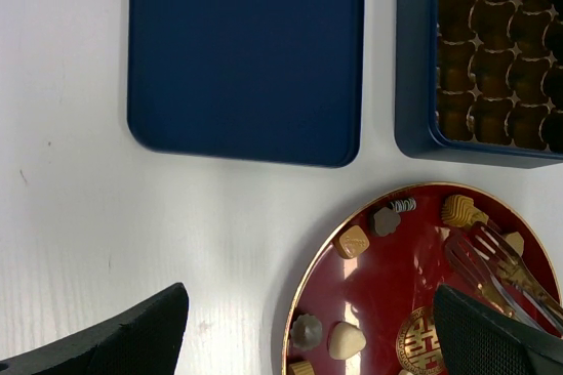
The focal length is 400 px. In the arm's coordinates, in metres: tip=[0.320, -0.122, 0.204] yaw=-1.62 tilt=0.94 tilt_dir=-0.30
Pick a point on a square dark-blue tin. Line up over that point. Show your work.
Square dark-blue tin: pixel (496, 73)
Where the gripper would land: (235, 273)
Gap right in the picture ≈ 0.242 m
Gap up in the picture ≈ 0.191 m
Picture right, in the arm's axes = (cos(yaw), sin(yaw)) = (cos(-1.62), sin(-1.62)) = (-0.049, -0.999)
Picture up, in the arm's axes = (-sin(yaw), cos(yaw)) = (0.999, -0.049)
Move = gap right × picture right + gap up × picture up = 0.242 × (-0.049, -0.999) + 0.191 × (0.999, -0.049) = (0.179, -0.251) m
Goal = tip + move = (0.320, -0.122) + (0.179, -0.251) = (0.499, -0.373) m
Distance to move = √(0.179² + (-0.251)²) = 0.308 m
Lined up to begin with (within 0.02 m)? 0.308 ≥ 0.02, so no
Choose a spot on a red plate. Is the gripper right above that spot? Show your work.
Red plate: pixel (380, 291)
Where the gripper would land: (235, 273)
Gap right in the picture ≈ 0.132 m
Gap up in the picture ≈ -0.018 m
Picture right, in the arm's axes = (cos(yaw), sin(yaw)) = (cos(-1.62), sin(-1.62)) = (-0.049, -0.999)
Picture up, in the arm's axes = (-sin(yaw), cos(yaw)) = (0.999, -0.049)
Move = gap right × picture right + gap up × picture up = 0.132 × (-0.049, -0.999) + (-0.018) × (0.999, -0.049) = (-0.024, -0.131) m
Goal = tip + move = (0.320, -0.122) + (-0.024, -0.131) = (0.296, -0.253) m
Distance to move = √((-0.024)² + (-0.131)²) = 0.133 m
Lined up (within 0.02 m)? 0.133 ≥ 0.02, so no
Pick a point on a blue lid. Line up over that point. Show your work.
Blue lid: pixel (237, 78)
Where the gripper would land: (235, 273)
Gap right in the picture ≈ -0.001 m
Gap up in the picture ≈ 0.159 m
Picture right, in the arm's axes = (cos(yaw), sin(yaw)) = (cos(-1.62), sin(-1.62)) = (-0.049, -0.999)
Picture up, in the arm's axes = (-sin(yaw), cos(yaw)) = (0.999, -0.049)
Move = gap right × picture right + gap up × picture up = -0.001 × (-0.049, -0.999) + 0.159 × (0.999, -0.049) = (0.159, -0.007) m
Goal = tip + move = (0.320, -0.122) + (0.159, -0.007) = (0.479, -0.129) m
Distance to move = √(0.159² + (-0.007)²) = 0.159 m
Lined up to begin with (within 0.02 m)? 0.159 ≥ 0.02, so no
